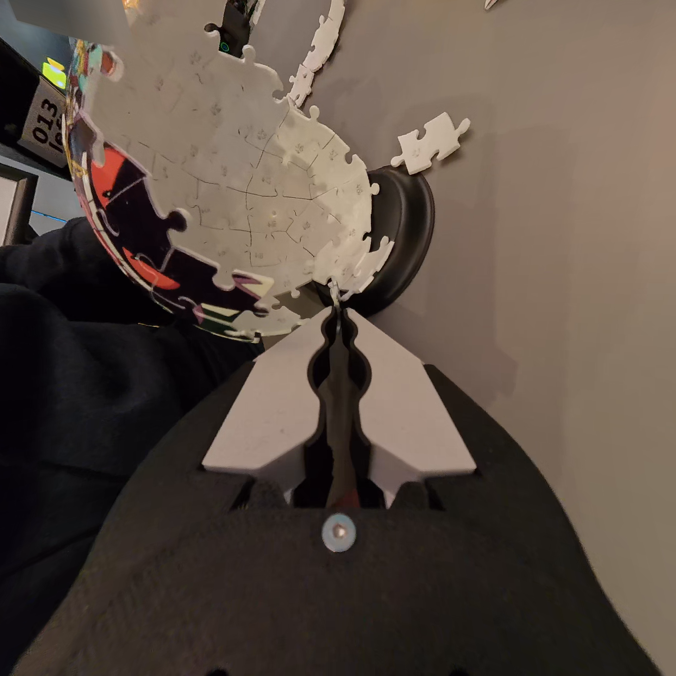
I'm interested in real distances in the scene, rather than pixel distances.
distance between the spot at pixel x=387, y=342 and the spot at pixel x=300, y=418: 2 inches.
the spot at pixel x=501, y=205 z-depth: 5 inches.
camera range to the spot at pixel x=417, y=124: 6 inches.
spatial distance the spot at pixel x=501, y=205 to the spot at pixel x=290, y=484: 5 inches.
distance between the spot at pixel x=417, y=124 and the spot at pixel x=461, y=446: 7 inches.
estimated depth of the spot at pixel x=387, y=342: 4 inches.
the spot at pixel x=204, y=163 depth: 5 inches.
